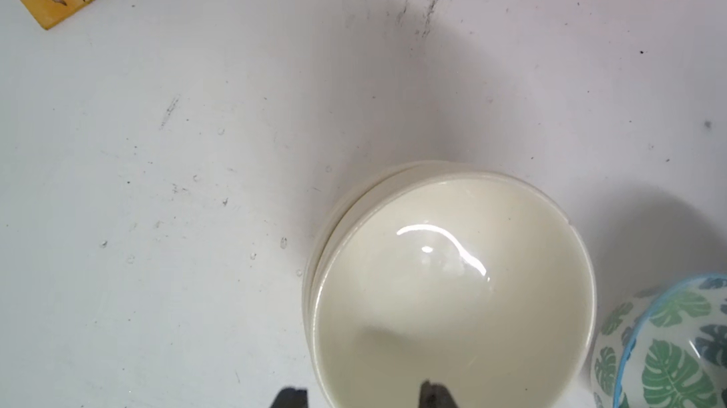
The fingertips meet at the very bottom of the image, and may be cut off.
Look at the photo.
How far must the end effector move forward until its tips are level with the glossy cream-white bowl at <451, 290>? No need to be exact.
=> 13 cm
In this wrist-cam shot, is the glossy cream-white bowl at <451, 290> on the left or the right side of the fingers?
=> right
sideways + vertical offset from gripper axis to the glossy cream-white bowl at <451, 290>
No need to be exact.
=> 5 cm to the right and 9 cm down
